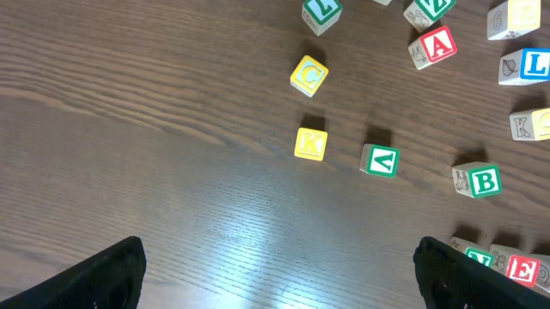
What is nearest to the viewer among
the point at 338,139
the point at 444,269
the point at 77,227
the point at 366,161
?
the point at 444,269

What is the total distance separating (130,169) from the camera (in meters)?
0.33

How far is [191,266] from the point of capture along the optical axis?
1.110 feet

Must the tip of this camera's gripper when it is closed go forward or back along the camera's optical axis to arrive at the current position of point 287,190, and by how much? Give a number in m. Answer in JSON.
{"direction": "forward", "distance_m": 0.230}

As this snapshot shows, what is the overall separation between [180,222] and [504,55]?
1.357 ft

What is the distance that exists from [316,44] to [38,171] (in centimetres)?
36.9

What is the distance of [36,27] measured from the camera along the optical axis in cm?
32.9

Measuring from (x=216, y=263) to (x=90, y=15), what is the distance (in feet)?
1.08

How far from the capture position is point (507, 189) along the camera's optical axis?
31.1cm

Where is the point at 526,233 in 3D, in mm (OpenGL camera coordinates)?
(283, -90, -313)

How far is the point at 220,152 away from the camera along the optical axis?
12.85 inches

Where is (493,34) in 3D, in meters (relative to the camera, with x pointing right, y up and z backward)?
(0.230, 0.128, -0.293)

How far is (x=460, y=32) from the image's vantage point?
30.3 cm

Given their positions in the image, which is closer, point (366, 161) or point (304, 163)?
point (366, 161)

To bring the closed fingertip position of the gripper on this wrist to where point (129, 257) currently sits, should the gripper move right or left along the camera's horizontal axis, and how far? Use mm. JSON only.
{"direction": "left", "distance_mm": 47}

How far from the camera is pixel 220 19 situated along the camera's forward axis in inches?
12.45

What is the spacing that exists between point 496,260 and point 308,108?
26.5cm

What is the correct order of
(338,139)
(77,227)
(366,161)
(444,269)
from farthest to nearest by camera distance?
(77,227) → (338,139) → (366,161) → (444,269)

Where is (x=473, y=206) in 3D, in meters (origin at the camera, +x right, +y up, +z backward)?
(0.223, -0.059, -0.315)

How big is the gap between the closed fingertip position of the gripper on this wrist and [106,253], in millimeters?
51

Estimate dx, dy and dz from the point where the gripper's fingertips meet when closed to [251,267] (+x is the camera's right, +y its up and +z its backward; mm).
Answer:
(-30, -101, -239)

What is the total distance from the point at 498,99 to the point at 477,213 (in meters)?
0.13

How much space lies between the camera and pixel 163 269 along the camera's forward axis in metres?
0.34

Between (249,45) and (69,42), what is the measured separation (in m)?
0.22

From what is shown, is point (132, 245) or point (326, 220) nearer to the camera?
point (132, 245)

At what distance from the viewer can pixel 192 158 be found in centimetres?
32.9

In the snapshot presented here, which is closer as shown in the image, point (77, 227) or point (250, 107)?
point (250, 107)
